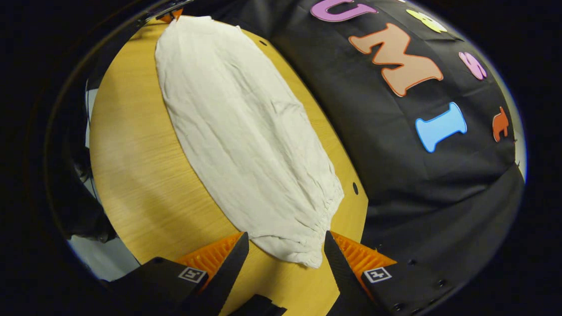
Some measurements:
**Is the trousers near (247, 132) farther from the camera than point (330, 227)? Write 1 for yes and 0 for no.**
0

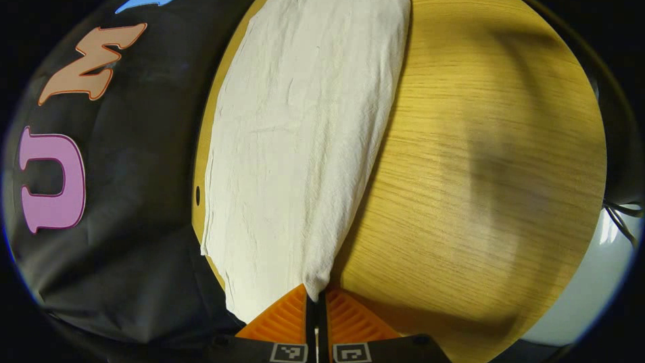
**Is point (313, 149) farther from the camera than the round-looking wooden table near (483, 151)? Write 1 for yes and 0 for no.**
1

